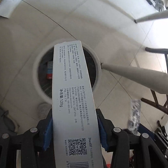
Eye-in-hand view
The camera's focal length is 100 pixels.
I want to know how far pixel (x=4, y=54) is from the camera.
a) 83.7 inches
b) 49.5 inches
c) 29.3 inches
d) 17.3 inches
d

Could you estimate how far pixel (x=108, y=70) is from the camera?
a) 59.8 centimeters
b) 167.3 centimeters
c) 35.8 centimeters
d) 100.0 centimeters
a

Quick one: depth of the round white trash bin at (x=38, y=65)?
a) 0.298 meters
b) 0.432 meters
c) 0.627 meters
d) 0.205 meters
a

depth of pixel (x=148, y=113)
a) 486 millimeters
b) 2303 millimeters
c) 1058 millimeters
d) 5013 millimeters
c

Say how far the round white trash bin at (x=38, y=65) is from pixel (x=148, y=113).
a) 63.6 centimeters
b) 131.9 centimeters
b

